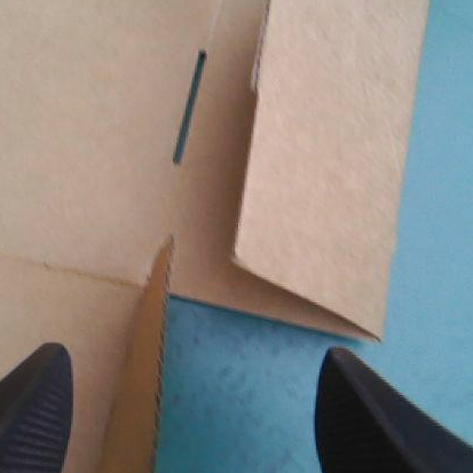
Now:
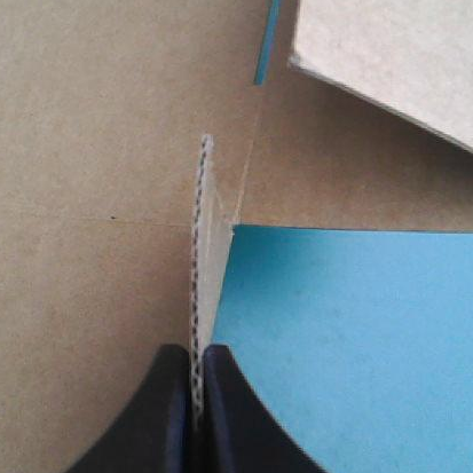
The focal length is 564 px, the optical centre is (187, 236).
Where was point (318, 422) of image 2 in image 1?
out of view
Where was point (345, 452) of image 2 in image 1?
out of view
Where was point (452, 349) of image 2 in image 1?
out of view
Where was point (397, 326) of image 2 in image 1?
out of view
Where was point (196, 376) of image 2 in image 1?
on the gripper
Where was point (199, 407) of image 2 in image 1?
on the gripper
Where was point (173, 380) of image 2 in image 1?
on the gripper
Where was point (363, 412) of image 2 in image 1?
out of view
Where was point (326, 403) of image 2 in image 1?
out of view
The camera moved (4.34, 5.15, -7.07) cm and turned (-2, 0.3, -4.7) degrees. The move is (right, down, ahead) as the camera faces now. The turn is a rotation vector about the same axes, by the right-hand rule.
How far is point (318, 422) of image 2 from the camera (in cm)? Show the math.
Same point in image 1: out of view, so can't triangulate
Estimated depth ≈ 30.5 cm
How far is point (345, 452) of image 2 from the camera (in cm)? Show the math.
Same point in image 1: out of view, so can't triangulate
Estimated depth ≈ 30.3 cm
